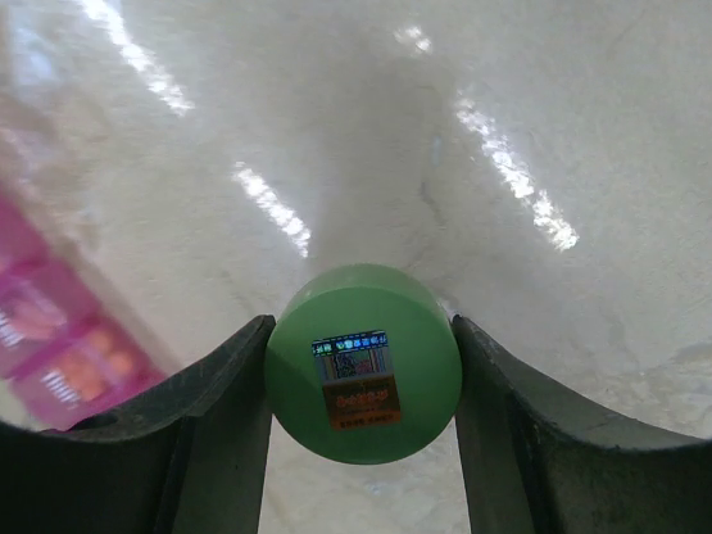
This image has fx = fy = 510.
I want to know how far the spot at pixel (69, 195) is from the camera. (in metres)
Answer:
Its depth is about 0.185 metres.
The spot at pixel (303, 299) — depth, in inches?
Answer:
Its depth is about 4.8 inches.
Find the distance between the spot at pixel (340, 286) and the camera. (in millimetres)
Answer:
That's 120 millimetres.
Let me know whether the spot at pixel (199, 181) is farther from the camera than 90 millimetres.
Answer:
yes
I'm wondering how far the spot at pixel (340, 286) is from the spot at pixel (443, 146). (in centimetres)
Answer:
Estimated: 7.3 centimetres.
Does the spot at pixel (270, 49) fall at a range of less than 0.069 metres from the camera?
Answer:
no
